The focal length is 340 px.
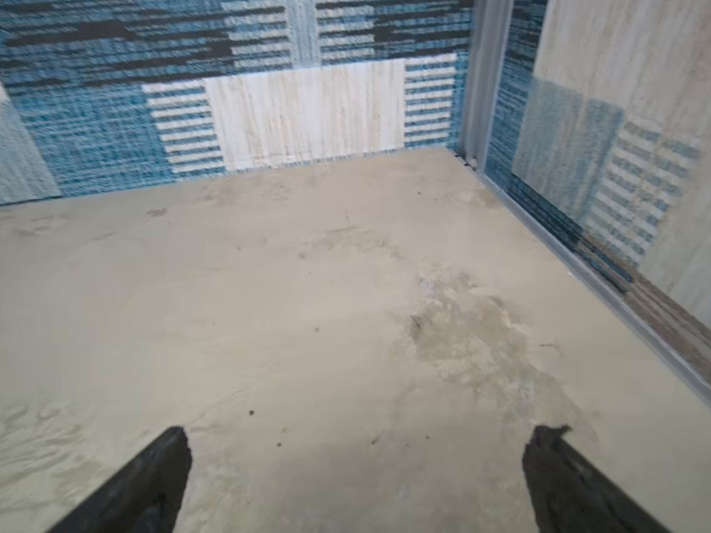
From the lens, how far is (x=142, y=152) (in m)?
0.441

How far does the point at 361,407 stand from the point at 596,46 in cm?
32.8

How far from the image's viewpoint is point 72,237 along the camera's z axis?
359mm

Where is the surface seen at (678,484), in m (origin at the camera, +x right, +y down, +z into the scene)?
(0.162, 0.102, 0.174)

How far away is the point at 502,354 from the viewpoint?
23.4 cm

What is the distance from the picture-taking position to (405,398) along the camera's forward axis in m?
0.214

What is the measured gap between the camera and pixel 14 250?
0.347 m

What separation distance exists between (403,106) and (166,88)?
0.977 ft

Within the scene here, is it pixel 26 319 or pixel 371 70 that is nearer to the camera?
pixel 26 319

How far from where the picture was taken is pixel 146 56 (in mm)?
388

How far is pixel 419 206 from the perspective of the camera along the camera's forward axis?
38.2 centimetres

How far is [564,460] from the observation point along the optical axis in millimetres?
80

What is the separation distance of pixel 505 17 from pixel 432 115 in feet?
0.431

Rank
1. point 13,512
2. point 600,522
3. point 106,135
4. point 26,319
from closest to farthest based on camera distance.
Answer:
point 600,522, point 13,512, point 26,319, point 106,135

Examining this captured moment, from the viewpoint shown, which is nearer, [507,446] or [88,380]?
[507,446]

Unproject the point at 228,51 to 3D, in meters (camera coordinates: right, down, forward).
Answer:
(-0.150, -0.237, 0.398)

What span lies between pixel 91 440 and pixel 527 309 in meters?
0.295

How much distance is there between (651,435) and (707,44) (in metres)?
0.221

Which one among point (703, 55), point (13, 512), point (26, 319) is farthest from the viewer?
point (26, 319)

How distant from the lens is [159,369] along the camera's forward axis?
0.772 ft

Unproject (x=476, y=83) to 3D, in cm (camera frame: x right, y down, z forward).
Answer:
(15.9, -22.6, 44.6)

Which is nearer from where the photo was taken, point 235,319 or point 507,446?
point 507,446

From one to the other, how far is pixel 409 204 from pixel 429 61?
197 millimetres
